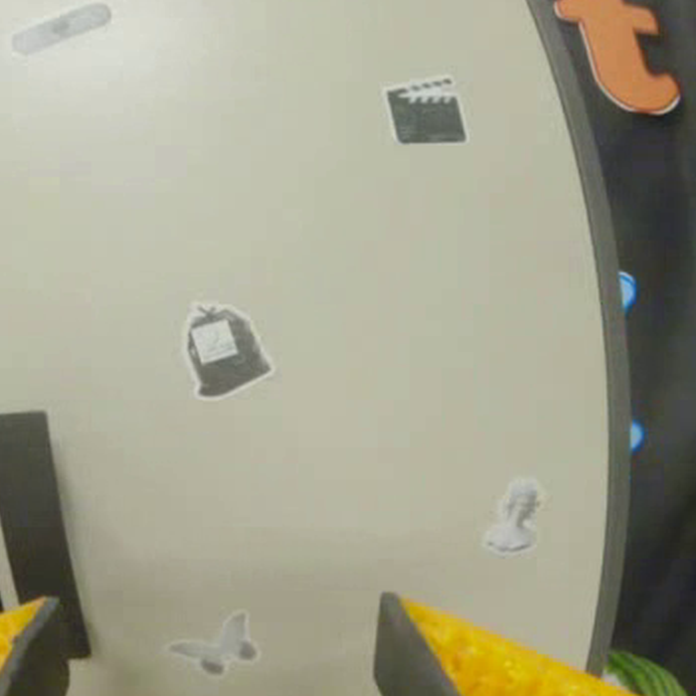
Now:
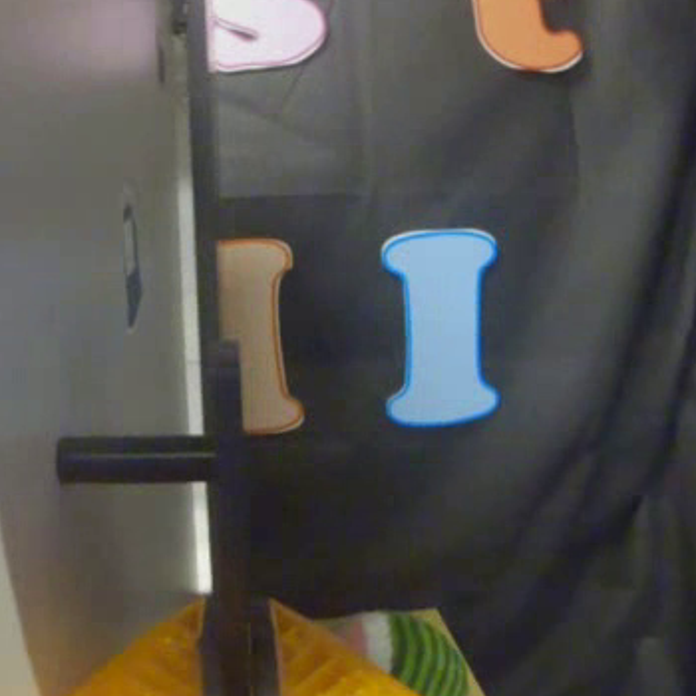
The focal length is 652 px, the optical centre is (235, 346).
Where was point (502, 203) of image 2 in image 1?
[634, 242]
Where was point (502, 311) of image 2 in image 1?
[643, 347]
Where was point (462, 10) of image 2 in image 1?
[578, 54]
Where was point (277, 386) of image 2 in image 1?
hidden
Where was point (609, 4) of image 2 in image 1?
[691, 48]
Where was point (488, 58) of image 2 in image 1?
[606, 101]
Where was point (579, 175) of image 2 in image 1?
[692, 211]
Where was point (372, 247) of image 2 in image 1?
hidden
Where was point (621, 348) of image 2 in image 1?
out of view
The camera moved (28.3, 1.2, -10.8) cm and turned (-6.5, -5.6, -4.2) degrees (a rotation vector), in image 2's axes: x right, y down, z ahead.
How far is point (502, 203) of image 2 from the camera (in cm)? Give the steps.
Match in image 1: (634, 242)
Lens distortion: too large to triangulate
Depth by eye ≈ 80.9 cm
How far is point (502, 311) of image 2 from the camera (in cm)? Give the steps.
Match in image 1: (643, 347)
Lens distortion: too large to triangulate
Depth by eye ≈ 84.0 cm
